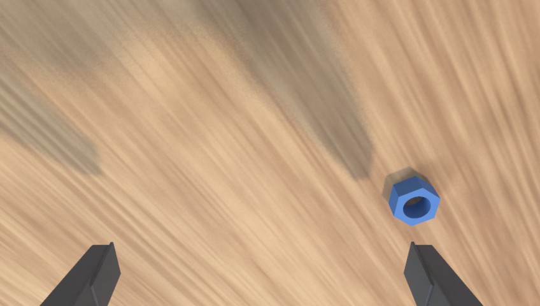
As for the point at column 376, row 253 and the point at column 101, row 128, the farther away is the point at column 376, row 253.
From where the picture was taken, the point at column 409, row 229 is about 169 mm away.
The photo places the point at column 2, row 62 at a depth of 133 mm.
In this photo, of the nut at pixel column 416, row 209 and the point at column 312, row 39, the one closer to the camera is the point at column 312, row 39.
